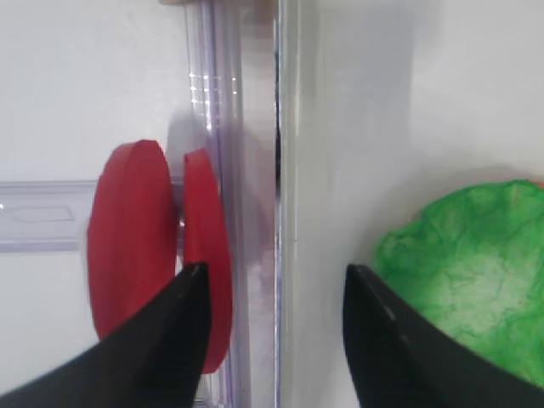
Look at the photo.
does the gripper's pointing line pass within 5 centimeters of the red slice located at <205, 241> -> Yes.
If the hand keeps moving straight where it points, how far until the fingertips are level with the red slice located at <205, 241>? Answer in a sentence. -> Along the gripper's pointing direction, the red slice located at <205, 241> lies ahead of the fingertips by 0.6 centimeters.
